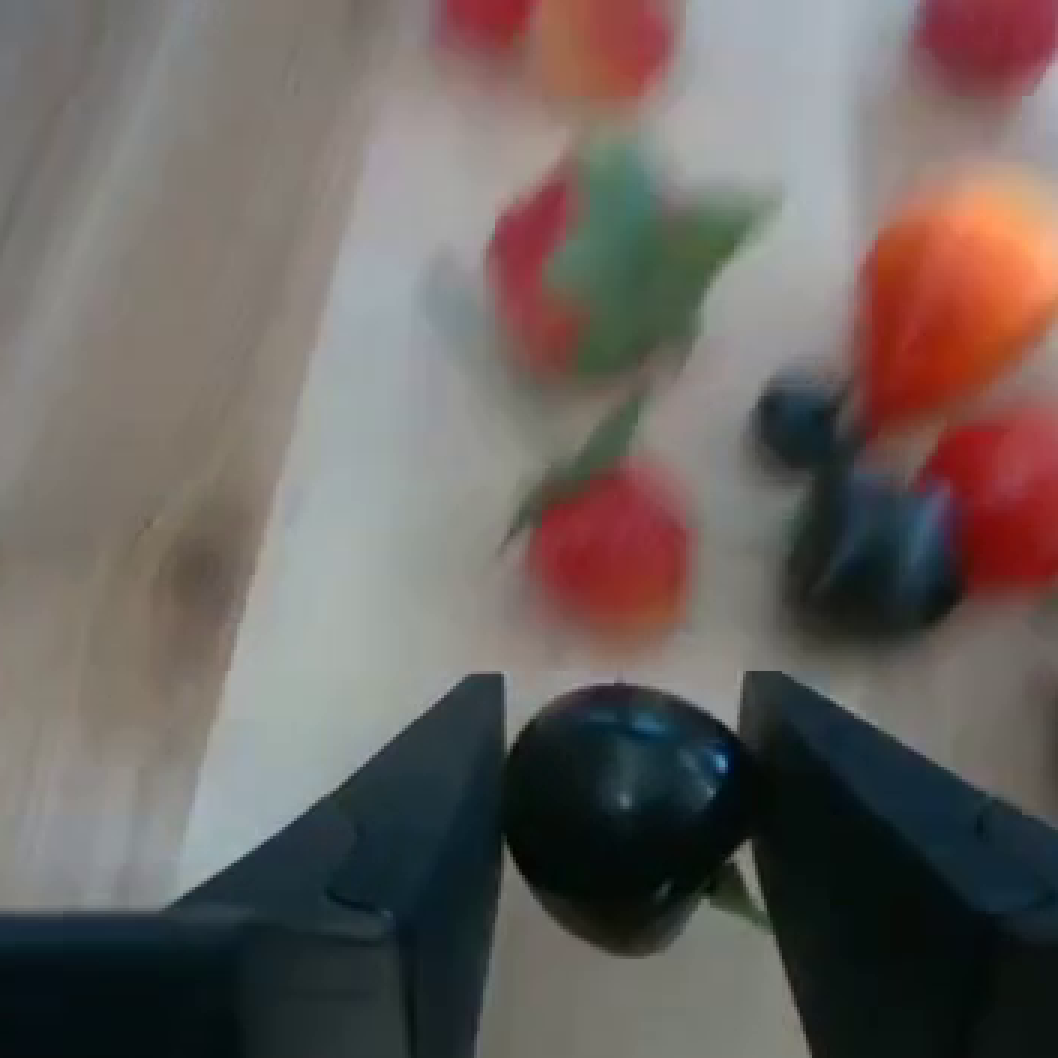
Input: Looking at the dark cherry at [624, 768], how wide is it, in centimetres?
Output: 2.3
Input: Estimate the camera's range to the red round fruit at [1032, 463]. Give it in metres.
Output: 0.133
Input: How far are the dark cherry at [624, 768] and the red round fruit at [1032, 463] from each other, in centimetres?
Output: 8.0
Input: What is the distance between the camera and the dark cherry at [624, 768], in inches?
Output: 3.5
